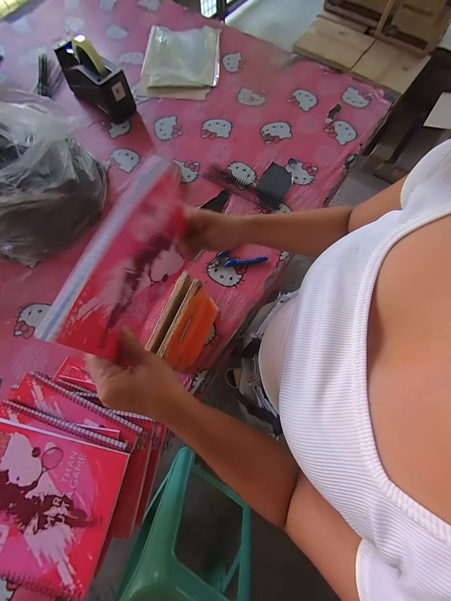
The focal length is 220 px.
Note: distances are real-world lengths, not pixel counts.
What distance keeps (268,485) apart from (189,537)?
124.4 centimetres

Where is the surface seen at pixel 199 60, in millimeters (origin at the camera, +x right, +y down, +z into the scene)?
(-77, -705, 650)

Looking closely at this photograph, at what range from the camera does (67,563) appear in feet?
0.86

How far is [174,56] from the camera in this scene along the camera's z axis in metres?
0.64

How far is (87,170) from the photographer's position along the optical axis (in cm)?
48.3

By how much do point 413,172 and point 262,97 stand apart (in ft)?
1.98

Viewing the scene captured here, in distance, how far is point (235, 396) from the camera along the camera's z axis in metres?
1.20

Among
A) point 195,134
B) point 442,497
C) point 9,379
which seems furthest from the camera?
point 195,134

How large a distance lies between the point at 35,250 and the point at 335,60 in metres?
2.00

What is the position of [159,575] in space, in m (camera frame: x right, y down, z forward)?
(-0.176, 0.735, 0.591)

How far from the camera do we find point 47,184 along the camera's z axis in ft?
1.36

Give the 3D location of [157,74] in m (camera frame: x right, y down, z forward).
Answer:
(-0.197, -0.648, 0.635)

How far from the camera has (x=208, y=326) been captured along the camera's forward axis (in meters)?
0.45

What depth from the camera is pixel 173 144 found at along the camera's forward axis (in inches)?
22.73

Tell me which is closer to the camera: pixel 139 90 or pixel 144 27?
pixel 139 90

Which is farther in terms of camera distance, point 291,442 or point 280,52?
point 280,52

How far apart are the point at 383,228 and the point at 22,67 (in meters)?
1.10

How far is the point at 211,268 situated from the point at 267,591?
127.2 cm

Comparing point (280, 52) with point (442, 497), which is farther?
point (280, 52)

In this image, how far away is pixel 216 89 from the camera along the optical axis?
635 millimetres

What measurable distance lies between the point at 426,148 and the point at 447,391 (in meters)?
1.86

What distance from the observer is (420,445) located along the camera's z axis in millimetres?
122

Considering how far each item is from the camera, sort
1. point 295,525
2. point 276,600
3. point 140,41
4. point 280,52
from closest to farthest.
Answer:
point 295,525, point 280,52, point 140,41, point 276,600
